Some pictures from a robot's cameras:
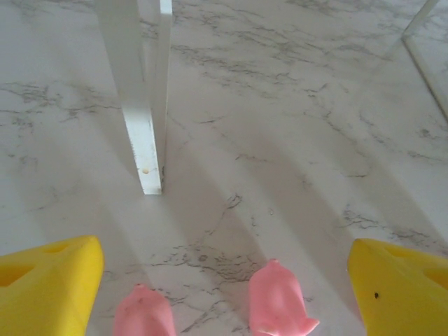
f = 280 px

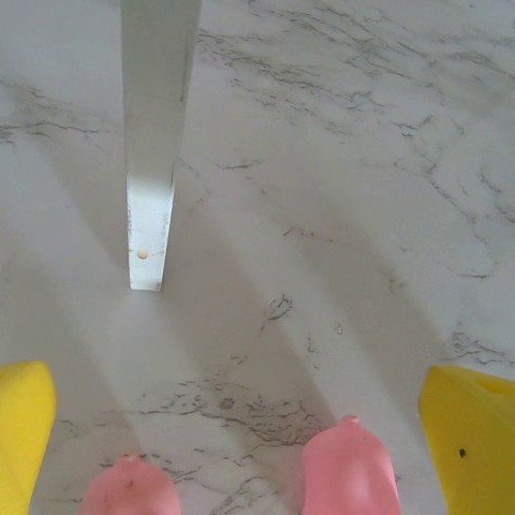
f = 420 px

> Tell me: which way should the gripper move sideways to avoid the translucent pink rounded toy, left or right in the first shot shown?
right
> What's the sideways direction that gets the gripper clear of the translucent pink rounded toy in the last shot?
left
